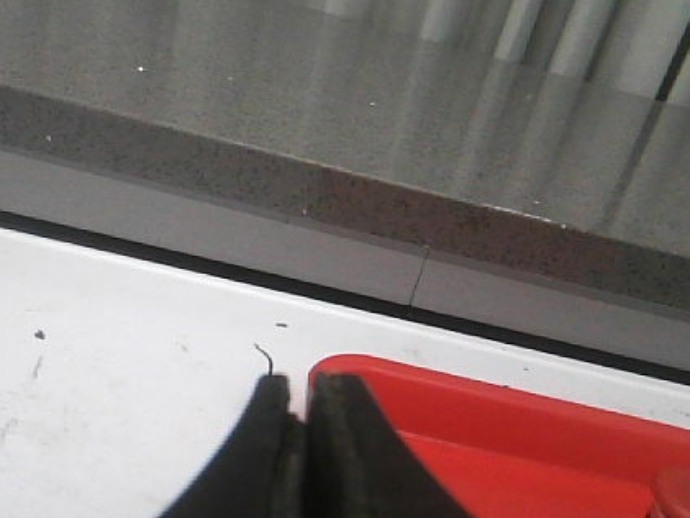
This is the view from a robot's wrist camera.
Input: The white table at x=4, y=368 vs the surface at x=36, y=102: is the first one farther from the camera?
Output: no
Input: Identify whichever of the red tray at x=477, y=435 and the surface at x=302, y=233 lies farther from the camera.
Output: the surface at x=302, y=233
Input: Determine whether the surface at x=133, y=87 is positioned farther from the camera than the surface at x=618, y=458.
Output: yes
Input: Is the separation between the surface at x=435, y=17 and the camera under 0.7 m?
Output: no
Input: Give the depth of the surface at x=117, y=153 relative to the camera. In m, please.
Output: 0.510 m
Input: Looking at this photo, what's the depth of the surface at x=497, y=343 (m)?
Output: 0.568 m
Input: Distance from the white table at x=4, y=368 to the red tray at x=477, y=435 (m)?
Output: 0.250 m
